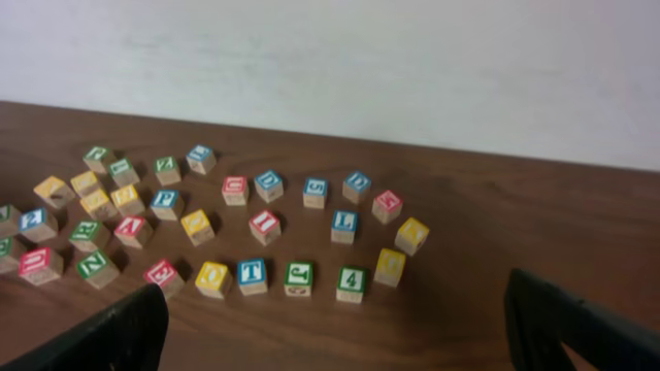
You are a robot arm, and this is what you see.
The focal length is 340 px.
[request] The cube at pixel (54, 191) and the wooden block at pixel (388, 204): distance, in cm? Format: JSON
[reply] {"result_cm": 47.1}
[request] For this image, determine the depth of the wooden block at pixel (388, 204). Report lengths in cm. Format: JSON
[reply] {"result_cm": 45.7}
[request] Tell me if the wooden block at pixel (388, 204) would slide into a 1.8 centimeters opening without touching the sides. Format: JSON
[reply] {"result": false}
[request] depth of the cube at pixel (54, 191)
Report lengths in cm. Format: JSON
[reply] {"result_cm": 47.0}
